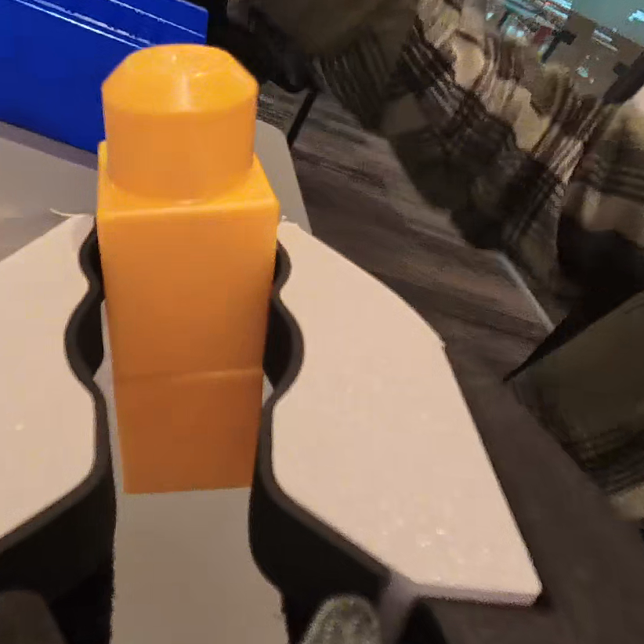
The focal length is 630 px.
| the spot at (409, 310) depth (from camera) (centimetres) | 10.5 |
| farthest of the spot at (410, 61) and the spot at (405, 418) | spot at (410, 61) |
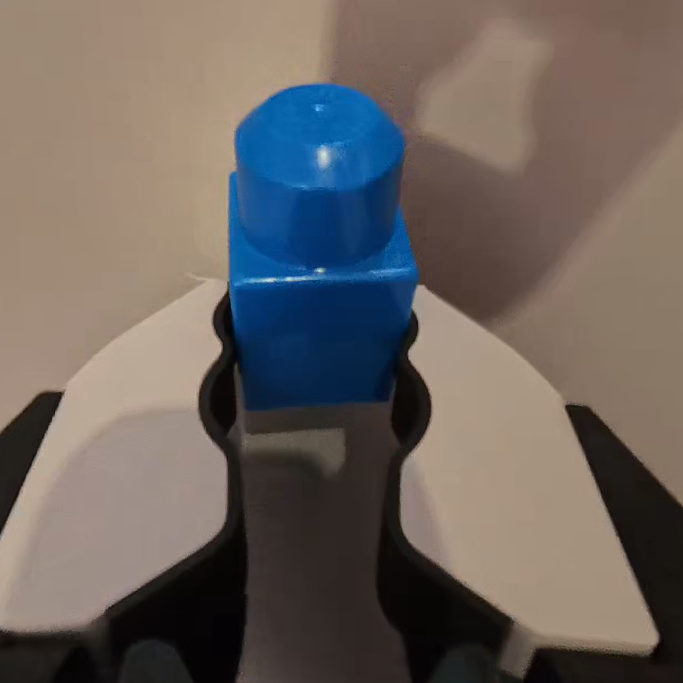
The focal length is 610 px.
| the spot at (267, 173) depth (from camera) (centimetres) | 8.4 |
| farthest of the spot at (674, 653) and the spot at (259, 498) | spot at (259, 498) |
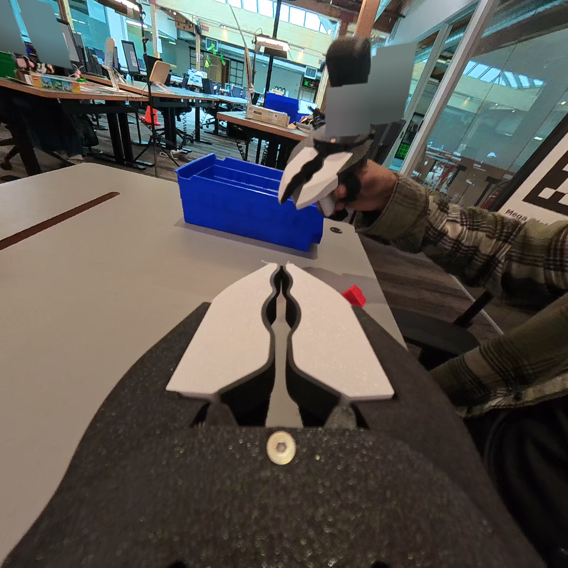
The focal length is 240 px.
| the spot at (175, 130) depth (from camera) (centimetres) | 370.2 |
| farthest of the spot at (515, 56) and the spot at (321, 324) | spot at (515, 56) |
